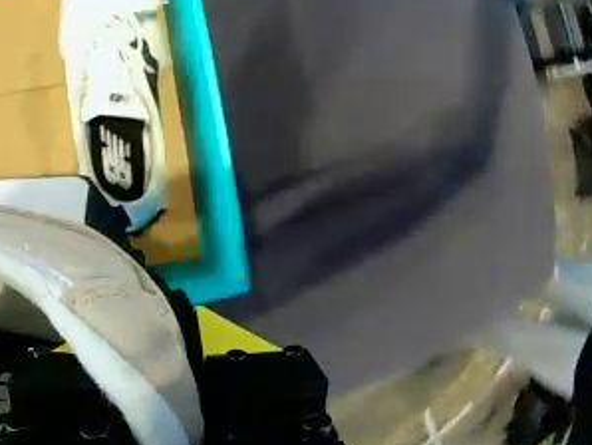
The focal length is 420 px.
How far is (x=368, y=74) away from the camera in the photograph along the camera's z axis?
1.715ft

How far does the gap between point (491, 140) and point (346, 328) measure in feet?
1.209

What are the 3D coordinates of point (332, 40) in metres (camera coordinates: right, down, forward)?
(0.056, -0.225, 0.500)

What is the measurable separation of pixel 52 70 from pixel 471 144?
0.584 meters

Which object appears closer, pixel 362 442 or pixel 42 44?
pixel 42 44

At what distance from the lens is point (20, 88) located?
355mm

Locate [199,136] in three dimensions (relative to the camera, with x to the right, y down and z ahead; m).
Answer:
(-0.087, -0.078, 0.368)

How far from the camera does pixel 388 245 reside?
0.551 m

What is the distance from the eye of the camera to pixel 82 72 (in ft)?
0.991

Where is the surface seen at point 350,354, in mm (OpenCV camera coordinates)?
(81, 176, 546)

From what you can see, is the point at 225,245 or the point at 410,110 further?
the point at 410,110

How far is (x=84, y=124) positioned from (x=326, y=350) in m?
0.397

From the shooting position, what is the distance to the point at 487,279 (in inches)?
25.26

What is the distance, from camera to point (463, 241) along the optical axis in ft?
2.000

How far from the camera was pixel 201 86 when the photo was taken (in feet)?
1.075

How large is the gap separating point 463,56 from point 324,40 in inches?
10.10

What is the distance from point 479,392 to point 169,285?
198.1 centimetres

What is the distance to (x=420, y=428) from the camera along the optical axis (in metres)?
1.686

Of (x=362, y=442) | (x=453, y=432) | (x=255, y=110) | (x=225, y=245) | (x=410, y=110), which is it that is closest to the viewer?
(x=225, y=245)

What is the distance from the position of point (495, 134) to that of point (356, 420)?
1.283 metres

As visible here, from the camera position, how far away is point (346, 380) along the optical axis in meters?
0.549

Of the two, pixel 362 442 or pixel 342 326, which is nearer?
pixel 342 326

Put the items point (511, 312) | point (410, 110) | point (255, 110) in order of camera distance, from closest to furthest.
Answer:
point (255, 110) < point (410, 110) < point (511, 312)
